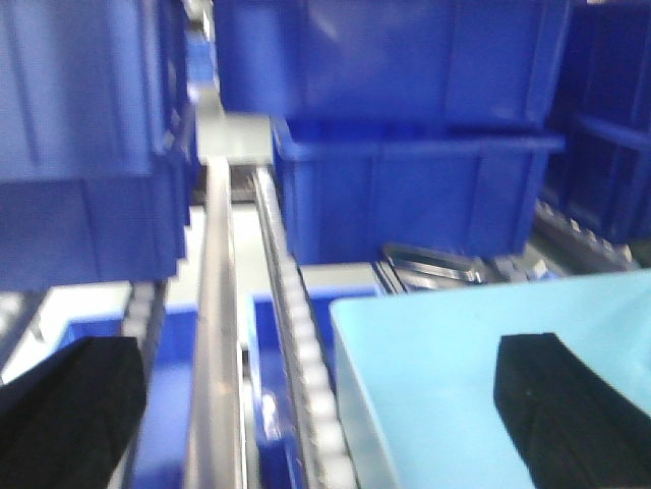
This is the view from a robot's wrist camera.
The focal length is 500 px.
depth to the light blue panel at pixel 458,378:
43.3 centimeters.
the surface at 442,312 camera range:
39.9 centimeters.
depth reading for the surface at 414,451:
38.3 centimeters.
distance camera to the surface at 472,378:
43.4 centimeters.
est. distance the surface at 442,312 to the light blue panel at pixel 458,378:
7.4 centimeters.
